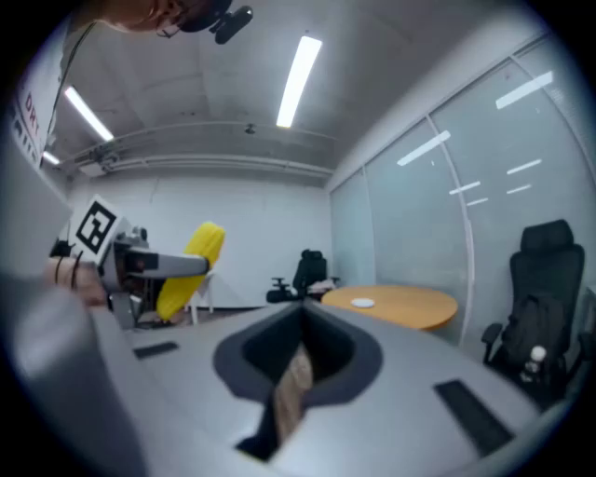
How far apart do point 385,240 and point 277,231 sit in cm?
186.8

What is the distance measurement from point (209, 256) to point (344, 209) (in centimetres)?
239.2

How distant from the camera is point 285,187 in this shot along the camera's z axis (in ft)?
9.460

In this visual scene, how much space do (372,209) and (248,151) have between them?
2559 millimetres

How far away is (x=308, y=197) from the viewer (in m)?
2.968

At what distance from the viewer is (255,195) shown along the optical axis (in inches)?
106.35

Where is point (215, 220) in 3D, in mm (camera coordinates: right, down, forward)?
(-1617, -287, 2430)

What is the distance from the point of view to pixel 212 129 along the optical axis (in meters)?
2.049

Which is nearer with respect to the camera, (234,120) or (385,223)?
(385,223)

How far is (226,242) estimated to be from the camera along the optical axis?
243.1cm

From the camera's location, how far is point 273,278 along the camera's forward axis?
234.1cm

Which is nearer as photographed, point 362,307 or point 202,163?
point 362,307

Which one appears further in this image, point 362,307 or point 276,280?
point 276,280

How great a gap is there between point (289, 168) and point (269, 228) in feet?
3.990

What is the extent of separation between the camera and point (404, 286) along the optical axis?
1212mm

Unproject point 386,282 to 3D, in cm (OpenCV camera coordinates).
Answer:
(100.6, 55.3, 144.7)

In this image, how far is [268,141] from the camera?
262.8cm

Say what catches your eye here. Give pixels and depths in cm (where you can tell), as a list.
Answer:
- corn cob (174, 296)
- plate (362, 302): 86.2 cm
